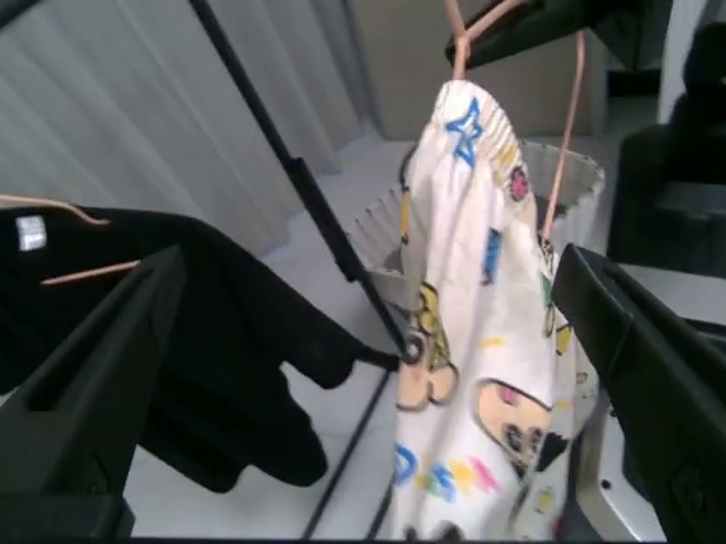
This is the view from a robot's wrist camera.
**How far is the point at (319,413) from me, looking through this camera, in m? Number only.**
1.35

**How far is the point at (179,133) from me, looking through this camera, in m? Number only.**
1.40

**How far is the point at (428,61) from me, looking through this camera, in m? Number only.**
1.75

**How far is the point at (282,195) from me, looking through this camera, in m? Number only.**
1.84

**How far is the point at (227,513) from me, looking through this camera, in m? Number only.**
1.23

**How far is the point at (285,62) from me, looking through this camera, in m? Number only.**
1.68

